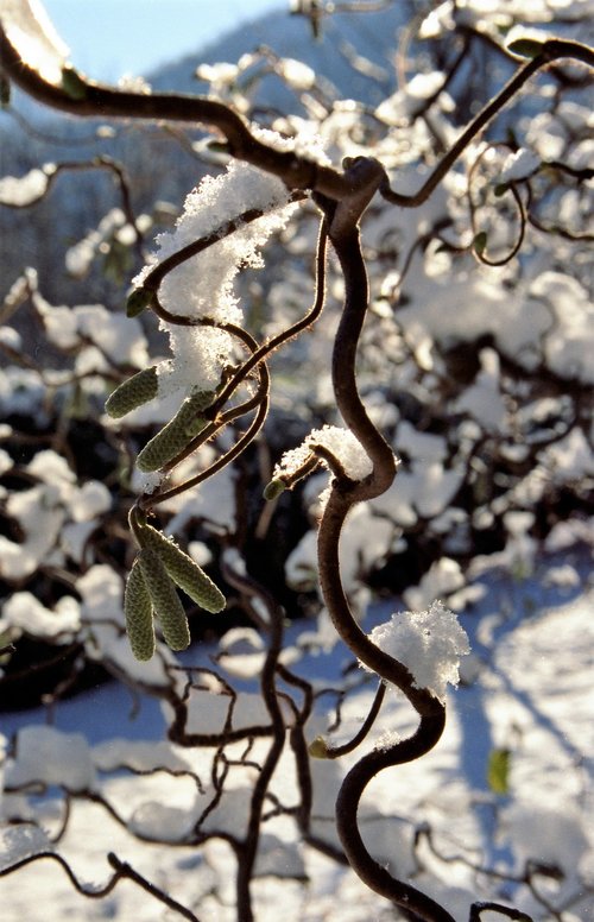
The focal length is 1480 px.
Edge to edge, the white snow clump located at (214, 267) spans 3.1 centimeters.
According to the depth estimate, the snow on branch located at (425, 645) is 48.0 centimeters from the camera.
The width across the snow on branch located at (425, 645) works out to 2.9 centimeters.
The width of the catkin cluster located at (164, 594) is 2.9 centimeters.
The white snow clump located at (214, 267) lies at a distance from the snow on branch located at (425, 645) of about 14.2 centimeters.
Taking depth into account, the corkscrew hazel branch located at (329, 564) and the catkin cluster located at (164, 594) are 4.9 centimeters apart.
